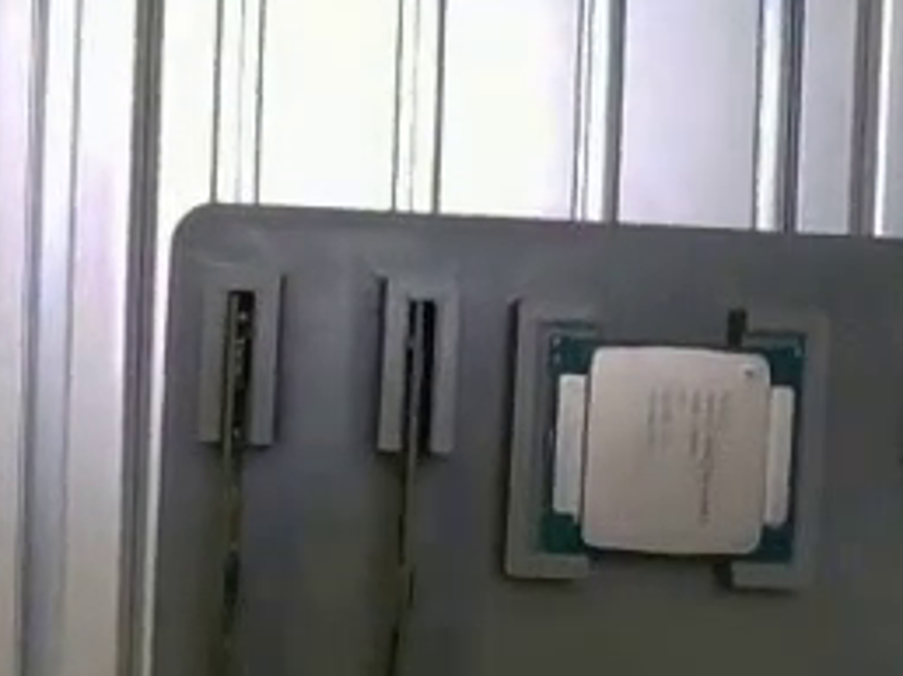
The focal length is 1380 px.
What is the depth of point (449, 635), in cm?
29.5
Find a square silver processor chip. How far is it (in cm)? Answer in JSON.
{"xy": [680, 411], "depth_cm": 28.2}
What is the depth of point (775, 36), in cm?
30.7
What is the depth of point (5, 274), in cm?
30.3
